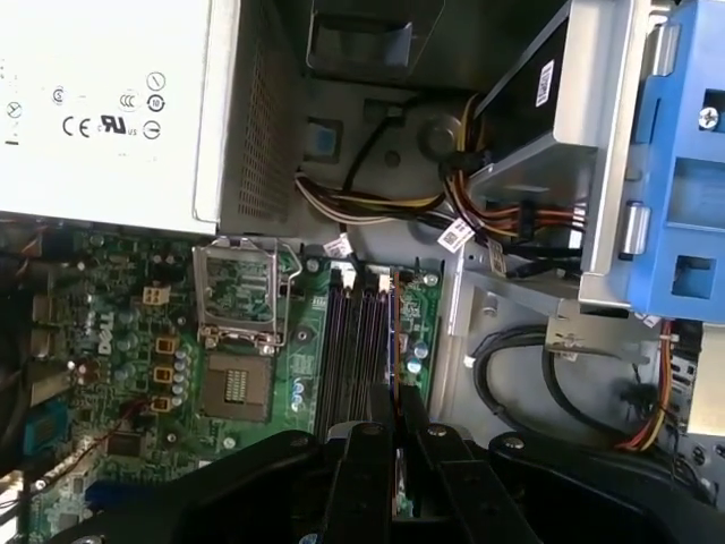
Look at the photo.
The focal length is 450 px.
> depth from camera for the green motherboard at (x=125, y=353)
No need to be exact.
The camera is 275 millimetres from the green motherboard at (x=125, y=353).
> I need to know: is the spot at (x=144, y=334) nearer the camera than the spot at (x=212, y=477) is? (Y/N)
N
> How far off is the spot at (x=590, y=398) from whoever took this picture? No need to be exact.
The camera is 295 millimetres from the spot at (x=590, y=398).
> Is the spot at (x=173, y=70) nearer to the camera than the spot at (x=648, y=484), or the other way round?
Pretty sure it's the spot at (x=648, y=484).
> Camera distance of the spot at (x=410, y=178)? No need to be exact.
Roughly 277 millimetres.
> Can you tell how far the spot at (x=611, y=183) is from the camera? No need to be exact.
Around 120 millimetres.
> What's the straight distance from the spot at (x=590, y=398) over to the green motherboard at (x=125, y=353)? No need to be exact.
That's roughly 301 millimetres.
